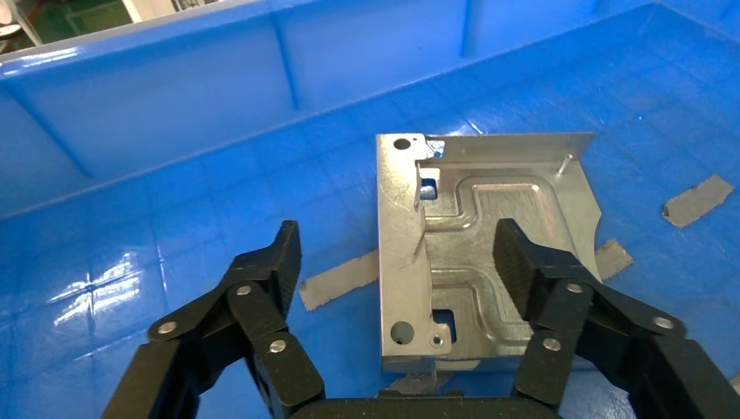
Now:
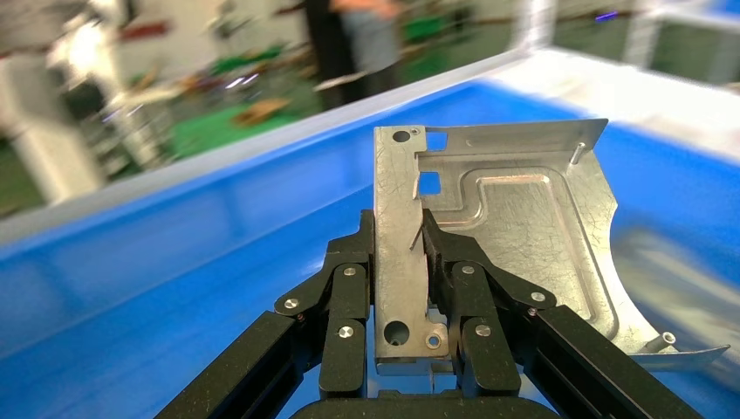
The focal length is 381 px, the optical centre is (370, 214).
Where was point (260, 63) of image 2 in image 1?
out of view
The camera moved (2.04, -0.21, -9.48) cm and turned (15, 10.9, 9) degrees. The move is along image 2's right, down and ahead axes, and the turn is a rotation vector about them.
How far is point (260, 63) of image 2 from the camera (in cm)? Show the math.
In image 1: out of view, so can't triangulate
Estimated depth ≈ 322.8 cm
